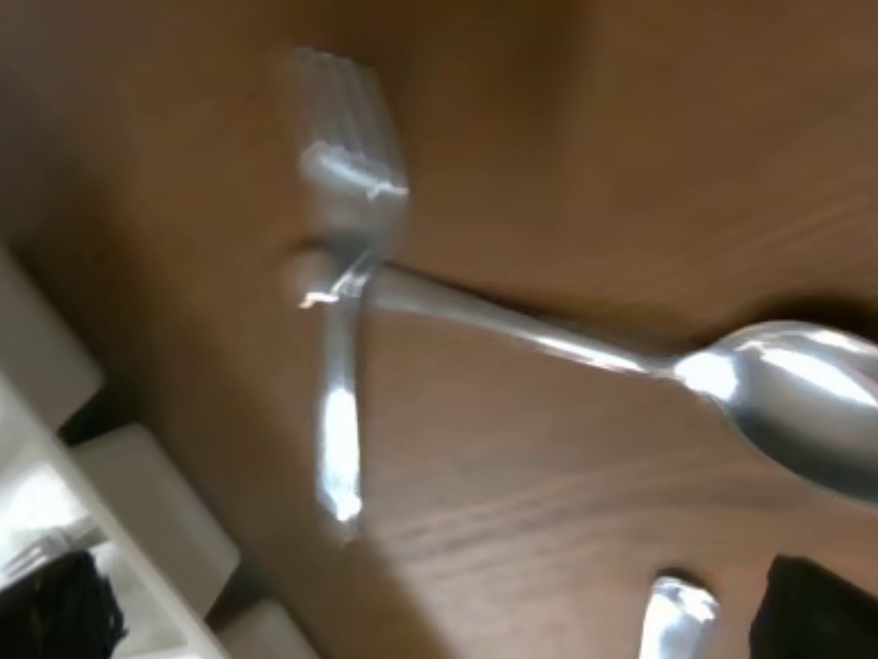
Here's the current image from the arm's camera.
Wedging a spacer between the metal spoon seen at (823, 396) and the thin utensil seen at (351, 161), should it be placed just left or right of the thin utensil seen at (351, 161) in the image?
right
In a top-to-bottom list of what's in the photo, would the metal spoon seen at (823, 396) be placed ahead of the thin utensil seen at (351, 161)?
no
